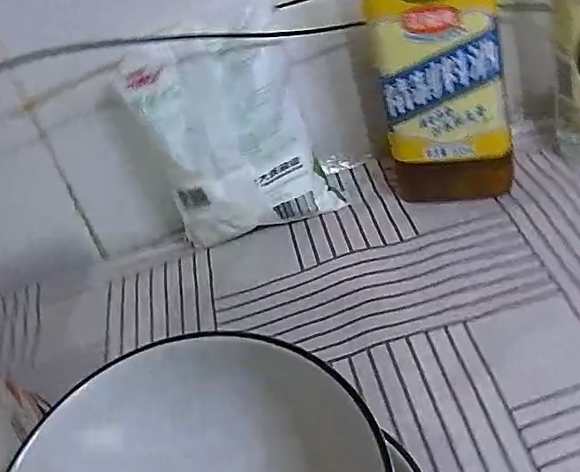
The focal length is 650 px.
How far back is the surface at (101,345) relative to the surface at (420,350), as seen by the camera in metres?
Roughly 0.067 m
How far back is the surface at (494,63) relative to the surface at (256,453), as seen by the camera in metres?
Roughly 0.165 m
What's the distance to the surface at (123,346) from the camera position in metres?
Roughly 0.356 m
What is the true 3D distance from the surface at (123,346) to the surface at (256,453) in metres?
Roughly 0.210 m
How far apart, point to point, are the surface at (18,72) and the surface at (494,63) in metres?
Roughly 0.264 m
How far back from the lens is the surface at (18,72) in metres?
Roughly 0.364 m
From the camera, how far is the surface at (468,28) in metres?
Roughly 0.317 m
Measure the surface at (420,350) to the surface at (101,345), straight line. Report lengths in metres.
Roughly 0.179 m
